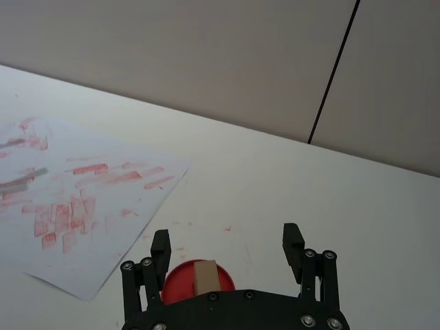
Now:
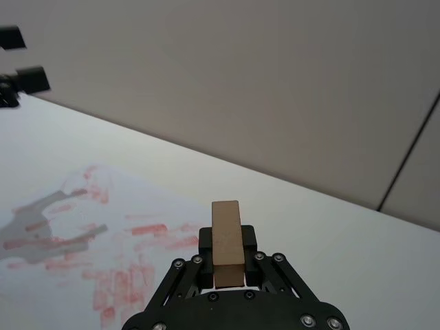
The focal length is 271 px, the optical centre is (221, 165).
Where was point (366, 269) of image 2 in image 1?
[292, 188]
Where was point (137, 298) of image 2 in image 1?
[79, 224]
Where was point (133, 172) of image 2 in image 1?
[73, 122]
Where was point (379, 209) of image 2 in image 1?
[309, 141]
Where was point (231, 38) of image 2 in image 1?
out of view
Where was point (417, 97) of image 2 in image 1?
[332, 31]
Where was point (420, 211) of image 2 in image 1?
[343, 140]
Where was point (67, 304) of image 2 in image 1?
[7, 235]
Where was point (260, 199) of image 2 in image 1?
[200, 138]
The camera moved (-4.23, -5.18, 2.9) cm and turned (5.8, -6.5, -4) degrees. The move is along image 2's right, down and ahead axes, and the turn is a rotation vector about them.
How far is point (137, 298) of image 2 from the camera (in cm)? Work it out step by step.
Match in image 1: (79, 224)
Lens distortion: small
Without the rotation = (79, 224) rotated by (-5.8, 6.5, 4) degrees = (109, 241)
Parallax in y = 241 - 298 = -57 px
Pixels from centre = 241 - 165 = 76 px
Depth = (focal length * move down - pixels from centre * move ahead) / parallax = (271 * (-5.18) - 76 * 2.9) / (-57) = (-1403.78 - 220.4) / (-57) = -1624.18 / (-57) = 28.5 cm
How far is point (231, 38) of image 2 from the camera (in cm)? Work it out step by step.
Match in image 1: out of view, so can't triangulate
Estimated depth ≈ 41.2 cm
